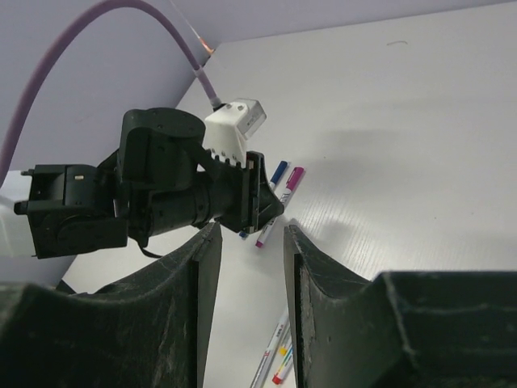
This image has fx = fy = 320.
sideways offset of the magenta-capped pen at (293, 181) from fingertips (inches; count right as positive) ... +1.9
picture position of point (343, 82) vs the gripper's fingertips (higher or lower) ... higher
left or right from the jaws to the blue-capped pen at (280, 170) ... right
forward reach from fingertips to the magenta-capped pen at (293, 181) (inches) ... 9.6
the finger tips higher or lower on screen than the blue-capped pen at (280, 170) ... lower
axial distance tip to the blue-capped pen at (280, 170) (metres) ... 0.275
